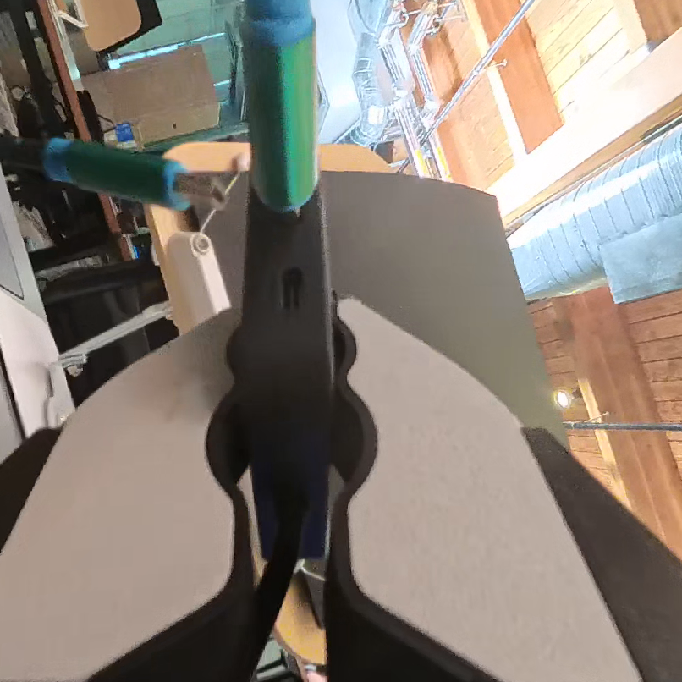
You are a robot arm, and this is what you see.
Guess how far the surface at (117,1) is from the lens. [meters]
about 2.565 m

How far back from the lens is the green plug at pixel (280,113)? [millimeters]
about 95 mm

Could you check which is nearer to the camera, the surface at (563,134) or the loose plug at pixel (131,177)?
the loose plug at pixel (131,177)

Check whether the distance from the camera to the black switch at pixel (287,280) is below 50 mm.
no

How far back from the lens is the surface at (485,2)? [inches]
about 180.2 in

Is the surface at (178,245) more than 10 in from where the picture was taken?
yes

